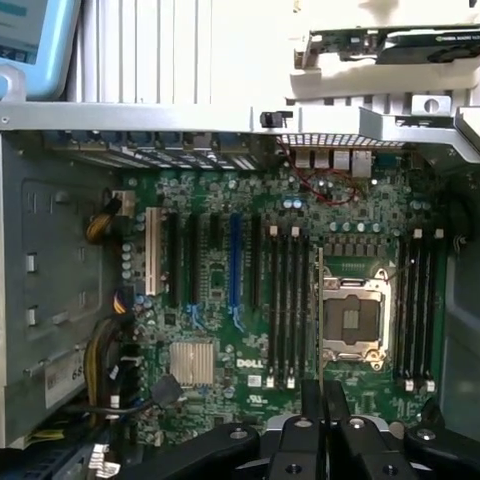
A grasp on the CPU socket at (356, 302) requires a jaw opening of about 6.6cm.
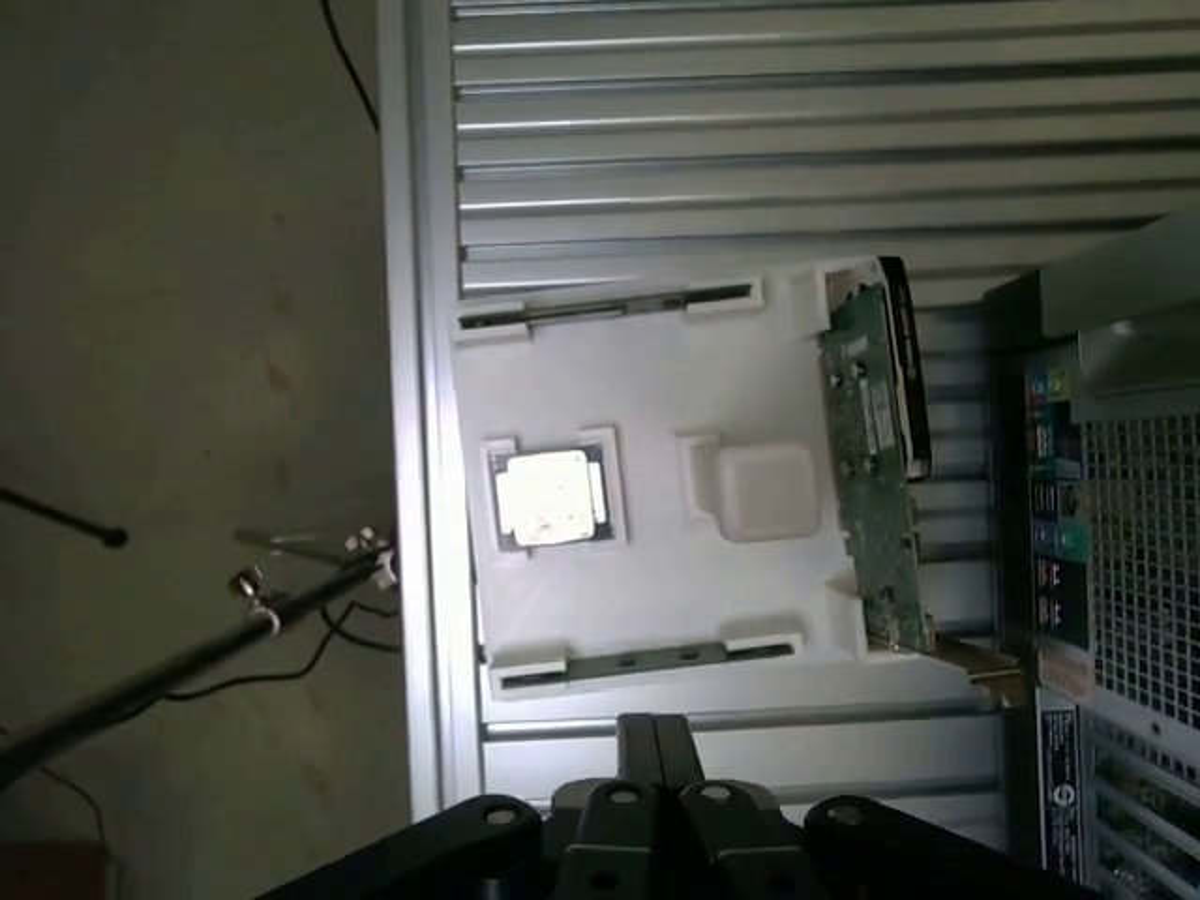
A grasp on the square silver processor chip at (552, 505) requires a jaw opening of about 5.1cm.
